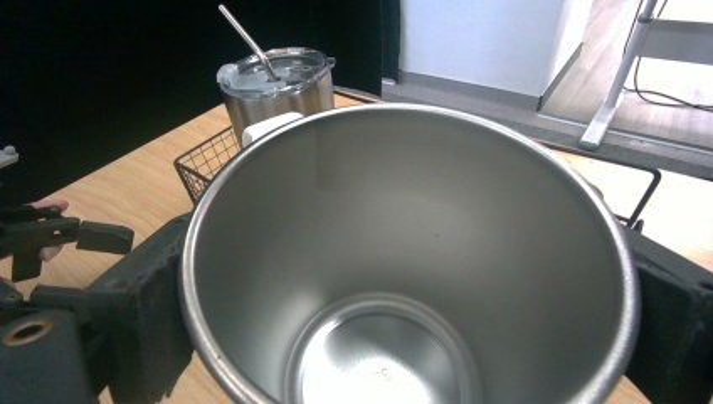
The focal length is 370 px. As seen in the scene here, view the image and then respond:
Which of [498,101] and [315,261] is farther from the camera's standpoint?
[498,101]

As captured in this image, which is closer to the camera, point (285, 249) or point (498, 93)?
point (285, 249)

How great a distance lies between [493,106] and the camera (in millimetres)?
1802

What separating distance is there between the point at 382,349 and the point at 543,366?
0.044m

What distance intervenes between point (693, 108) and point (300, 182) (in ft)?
7.261

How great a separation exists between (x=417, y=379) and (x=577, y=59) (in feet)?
8.320

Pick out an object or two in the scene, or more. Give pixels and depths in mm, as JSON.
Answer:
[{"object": "metal straw", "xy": [248, 39], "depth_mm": 280}]

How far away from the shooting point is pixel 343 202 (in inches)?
4.07

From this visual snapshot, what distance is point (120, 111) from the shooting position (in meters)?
0.946

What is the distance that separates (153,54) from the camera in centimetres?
96.2

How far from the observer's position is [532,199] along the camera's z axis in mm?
85

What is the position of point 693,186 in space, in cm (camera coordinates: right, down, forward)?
(35.7, -1.6, 38.4)

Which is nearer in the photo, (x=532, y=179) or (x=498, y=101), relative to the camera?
(x=532, y=179)

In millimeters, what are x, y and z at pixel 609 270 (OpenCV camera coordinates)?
(47, 13, 67)

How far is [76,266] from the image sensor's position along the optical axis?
0.374m

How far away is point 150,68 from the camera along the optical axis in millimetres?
968

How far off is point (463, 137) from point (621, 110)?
202.7 centimetres

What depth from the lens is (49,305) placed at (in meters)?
0.220
